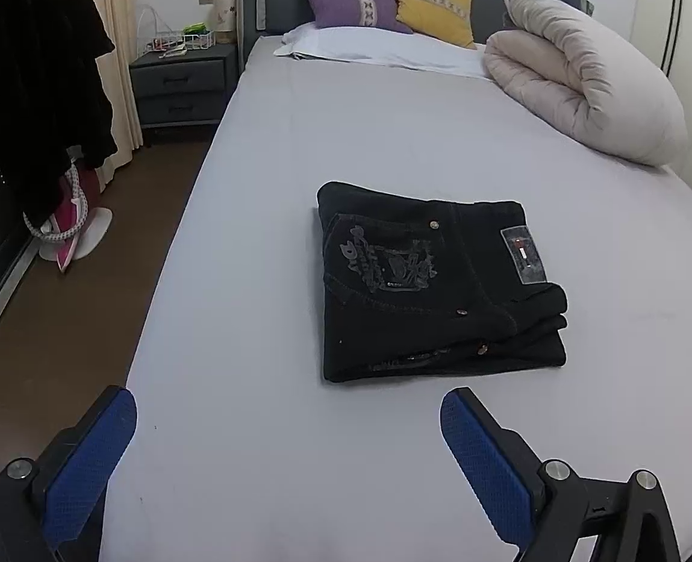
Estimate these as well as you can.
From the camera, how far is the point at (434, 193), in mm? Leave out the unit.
470
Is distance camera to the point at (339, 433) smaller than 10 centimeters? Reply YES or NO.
NO
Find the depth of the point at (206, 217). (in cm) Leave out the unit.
38.0
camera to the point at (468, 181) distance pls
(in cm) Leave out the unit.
51.5
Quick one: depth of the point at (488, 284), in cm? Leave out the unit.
32.6
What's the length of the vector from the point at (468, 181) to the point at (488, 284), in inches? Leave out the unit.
9.7
